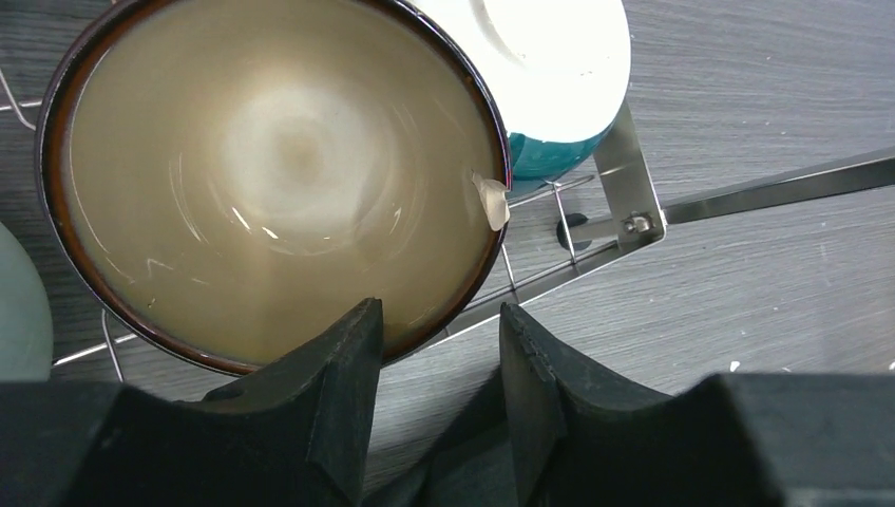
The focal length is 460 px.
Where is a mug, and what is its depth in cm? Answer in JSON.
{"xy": [271, 136], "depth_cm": 12.7}
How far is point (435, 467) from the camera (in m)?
0.205
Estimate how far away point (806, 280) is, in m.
0.381
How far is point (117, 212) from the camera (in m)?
0.115
